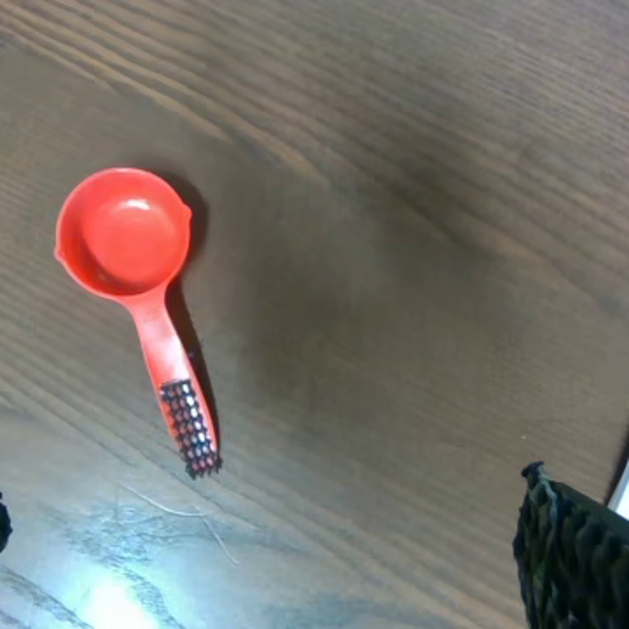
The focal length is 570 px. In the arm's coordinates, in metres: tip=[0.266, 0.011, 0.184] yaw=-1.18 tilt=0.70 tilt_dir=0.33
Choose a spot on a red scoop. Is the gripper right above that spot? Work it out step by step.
Red scoop: pixel (124, 212)
Spot straight below the gripper: (243, 475)
Error right in the picture ≈ -0.064 m
Error up in the picture ≈ 0.133 m
Picture right, in the arm's axes = (cos(yaw), sin(yaw)) = (cos(-1.18), sin(-1.18)) = (0.381, -0.925)
Picture up, in the arm's axes = (-sin(yaw), cos(yaw)) = (0.925, 0.381)
Move = error right × picture right + error up × picture up = -0.064 × (0.381, -0.925) + 0.133 × (0.925, 0.381) = (0.099, 0.110) m
Goal = tip + move = (0.266, 0.011) + (0.099, 0.110) = (0.365, 0.121) m
Distance to move = √(0.099² + 0.110²) = 0.148 m
Lined up (within 0.02 m)? 0.148 ≥ 0.02, so no
